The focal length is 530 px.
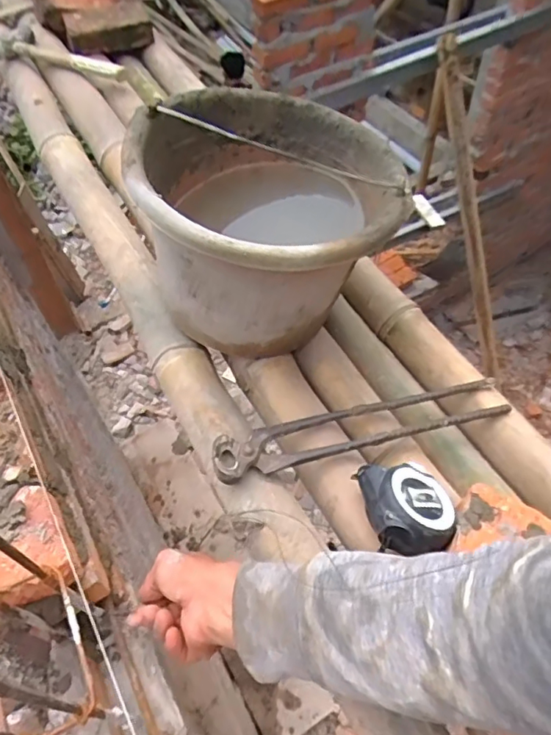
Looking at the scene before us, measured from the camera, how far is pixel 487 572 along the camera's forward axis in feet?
1.049

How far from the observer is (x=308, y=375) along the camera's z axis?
0.620 metres

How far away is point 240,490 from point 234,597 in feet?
0.316

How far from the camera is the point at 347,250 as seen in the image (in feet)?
1.440

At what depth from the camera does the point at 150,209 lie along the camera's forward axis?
431 mm

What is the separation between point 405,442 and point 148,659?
350 mm

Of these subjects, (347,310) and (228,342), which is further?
(347,310)

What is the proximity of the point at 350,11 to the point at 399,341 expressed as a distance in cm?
193.3

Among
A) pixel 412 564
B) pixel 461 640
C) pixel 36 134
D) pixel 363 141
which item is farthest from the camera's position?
pixel 36 134

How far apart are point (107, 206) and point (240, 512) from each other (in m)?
0.493

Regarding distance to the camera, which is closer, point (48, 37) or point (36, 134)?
point (36, 134)

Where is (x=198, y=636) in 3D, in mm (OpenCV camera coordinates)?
(-64, 225, 448)

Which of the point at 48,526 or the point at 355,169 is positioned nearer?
the point at 48,526

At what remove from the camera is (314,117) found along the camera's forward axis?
62.6 cm

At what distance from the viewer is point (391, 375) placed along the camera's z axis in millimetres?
622

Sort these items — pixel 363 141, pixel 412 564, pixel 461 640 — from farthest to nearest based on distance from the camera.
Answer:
pixel 363 141 → pixel 412 564 → pixel 461 640

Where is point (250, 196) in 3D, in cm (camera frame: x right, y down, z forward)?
(-3.2, -22.5, 70.4)

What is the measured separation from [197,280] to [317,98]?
6.894 feet

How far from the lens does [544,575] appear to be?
0.302 metres

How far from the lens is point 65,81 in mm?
987

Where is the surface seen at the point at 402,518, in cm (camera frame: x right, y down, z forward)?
(10.6, 12.5, 44.3)

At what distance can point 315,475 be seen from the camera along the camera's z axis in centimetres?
53.4

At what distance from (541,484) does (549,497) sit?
0.014m
